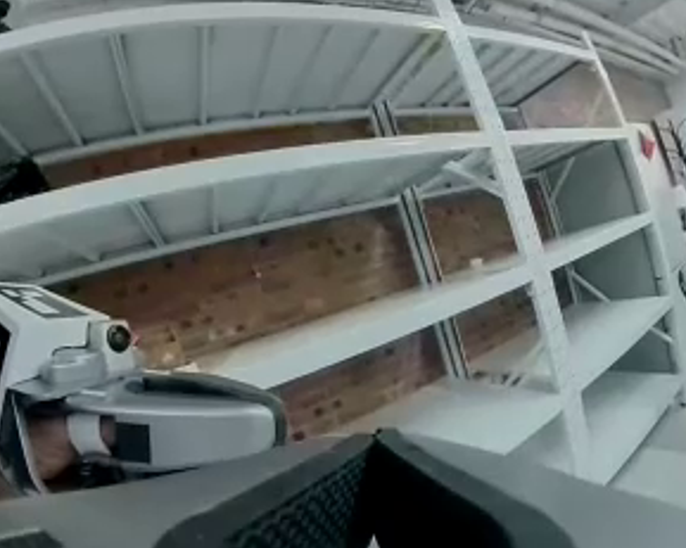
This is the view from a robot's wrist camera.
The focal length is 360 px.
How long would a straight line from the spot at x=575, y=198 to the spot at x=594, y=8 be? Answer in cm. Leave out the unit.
230
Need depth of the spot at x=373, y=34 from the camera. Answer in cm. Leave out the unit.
99
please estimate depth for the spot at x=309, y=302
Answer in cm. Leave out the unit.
140
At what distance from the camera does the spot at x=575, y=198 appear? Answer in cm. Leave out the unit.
173
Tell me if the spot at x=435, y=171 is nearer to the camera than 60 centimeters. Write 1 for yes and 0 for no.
0
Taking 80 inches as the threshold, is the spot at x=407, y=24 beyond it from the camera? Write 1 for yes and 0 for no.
0
